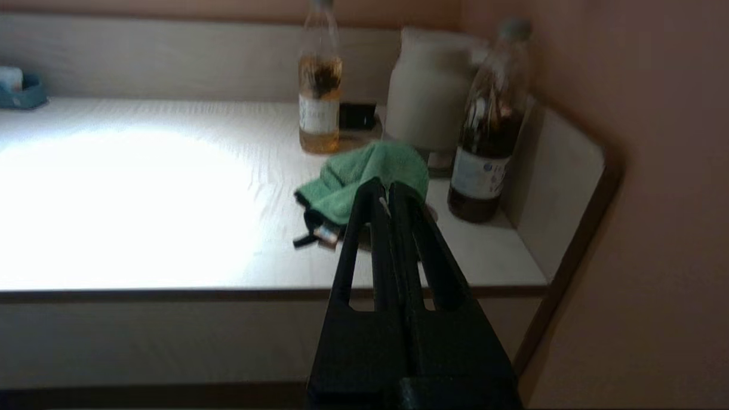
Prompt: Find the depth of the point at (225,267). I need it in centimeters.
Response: 40.0 centimeters.

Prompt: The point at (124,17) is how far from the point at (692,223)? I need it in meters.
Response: 0.874 meters.

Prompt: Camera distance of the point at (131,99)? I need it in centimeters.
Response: 76.2 centimeters.

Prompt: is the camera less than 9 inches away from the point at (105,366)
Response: No.

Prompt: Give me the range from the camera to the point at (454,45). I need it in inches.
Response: 19.1 inches.

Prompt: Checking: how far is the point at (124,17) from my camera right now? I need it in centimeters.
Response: 69.9 centimeters.

